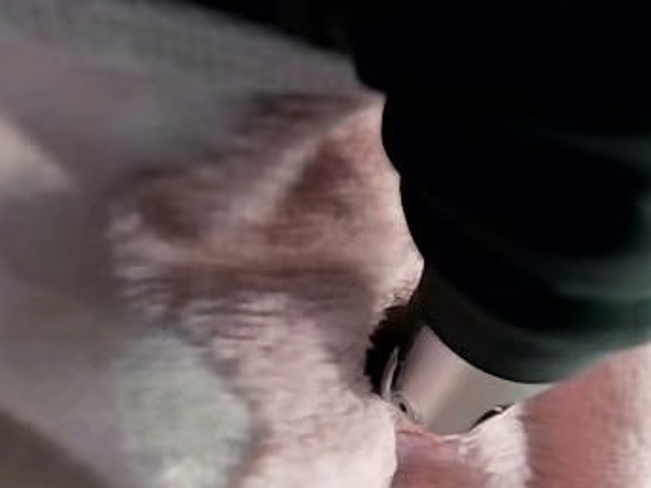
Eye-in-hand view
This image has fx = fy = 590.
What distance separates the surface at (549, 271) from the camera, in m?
about 0.066 m
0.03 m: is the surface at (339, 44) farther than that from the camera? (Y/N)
Y
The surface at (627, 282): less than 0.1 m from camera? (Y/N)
Y
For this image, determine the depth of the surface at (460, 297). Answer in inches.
about 3.2 in
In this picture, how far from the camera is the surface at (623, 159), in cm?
about 5.4 cm
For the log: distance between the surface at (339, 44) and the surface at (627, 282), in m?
about 0.041 m
